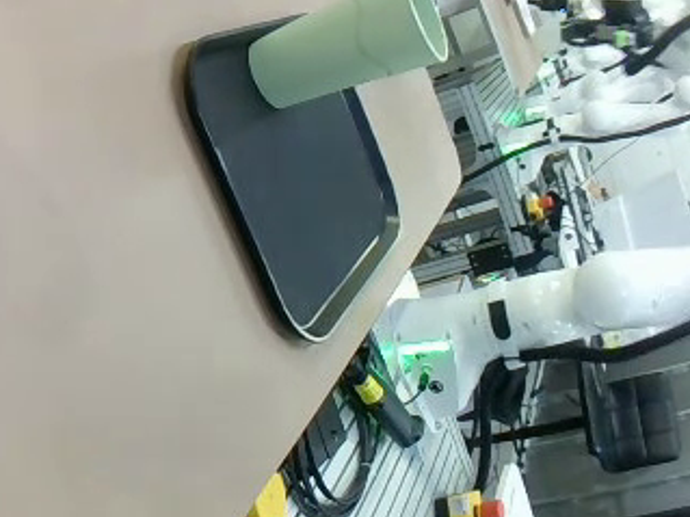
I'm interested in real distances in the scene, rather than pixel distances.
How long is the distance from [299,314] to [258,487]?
0.531ft

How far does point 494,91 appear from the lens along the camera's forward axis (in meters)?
2.879

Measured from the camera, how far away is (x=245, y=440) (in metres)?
0.528

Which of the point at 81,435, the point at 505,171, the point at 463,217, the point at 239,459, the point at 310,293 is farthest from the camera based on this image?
the point at 463,217

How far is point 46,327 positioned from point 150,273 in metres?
0.100

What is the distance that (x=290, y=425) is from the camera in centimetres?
58.5

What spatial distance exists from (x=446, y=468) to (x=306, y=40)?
858 mm

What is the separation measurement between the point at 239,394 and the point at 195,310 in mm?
69

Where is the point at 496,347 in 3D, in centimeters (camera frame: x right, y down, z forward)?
(22.8, 13.0, 115.7)

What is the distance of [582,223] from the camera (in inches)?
119.37

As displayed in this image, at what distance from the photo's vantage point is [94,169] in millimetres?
453

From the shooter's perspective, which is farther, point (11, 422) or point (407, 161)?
point (407, 161)

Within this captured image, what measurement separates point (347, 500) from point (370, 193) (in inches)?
14.72

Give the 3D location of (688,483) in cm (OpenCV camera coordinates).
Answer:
(187.2, 117.0, 383.8)

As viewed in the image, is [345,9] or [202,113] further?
[345,9]

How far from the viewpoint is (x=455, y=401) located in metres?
1.202

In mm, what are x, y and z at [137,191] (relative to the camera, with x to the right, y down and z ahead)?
(-131, -43, 487)

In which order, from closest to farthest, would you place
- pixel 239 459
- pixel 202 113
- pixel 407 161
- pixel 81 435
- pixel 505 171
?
pixel 81 435 → pixel 239 459 → pixel 202 113 → pixel 407 161 → pixel 505 171

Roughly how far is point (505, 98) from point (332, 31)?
2373 mm

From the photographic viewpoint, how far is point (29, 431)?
14.14 inches

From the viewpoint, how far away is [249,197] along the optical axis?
613 millimetres

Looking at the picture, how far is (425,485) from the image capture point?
1.174m

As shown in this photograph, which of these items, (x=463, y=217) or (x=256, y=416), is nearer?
(x=256, y=416)
